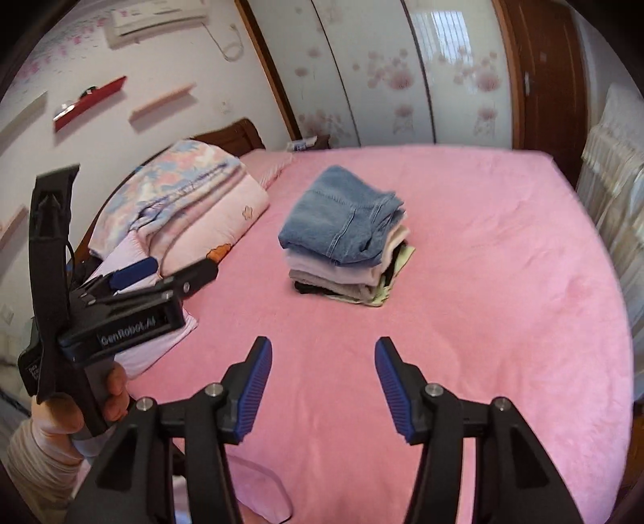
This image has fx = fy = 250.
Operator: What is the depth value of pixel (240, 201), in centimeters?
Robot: 99.3 cm
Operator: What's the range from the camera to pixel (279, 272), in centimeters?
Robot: 79.7 cm
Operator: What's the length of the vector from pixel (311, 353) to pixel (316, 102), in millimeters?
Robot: 2195 mm
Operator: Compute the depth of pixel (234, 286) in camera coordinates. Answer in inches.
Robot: 32.2 in
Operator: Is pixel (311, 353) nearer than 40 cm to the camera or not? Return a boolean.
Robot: False
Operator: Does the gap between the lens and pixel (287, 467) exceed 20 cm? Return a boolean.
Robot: True
